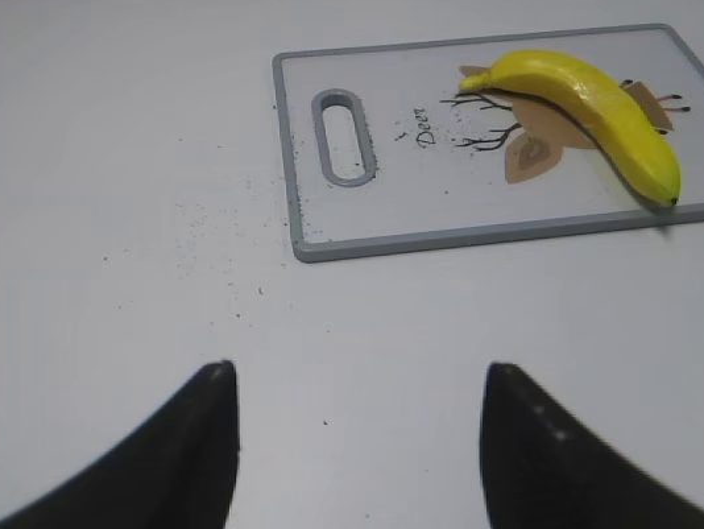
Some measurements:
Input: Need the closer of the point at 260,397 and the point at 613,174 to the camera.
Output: point at 260,397
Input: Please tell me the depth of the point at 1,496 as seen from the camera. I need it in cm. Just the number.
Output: 33.5
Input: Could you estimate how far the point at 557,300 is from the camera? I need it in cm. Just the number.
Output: 41.1
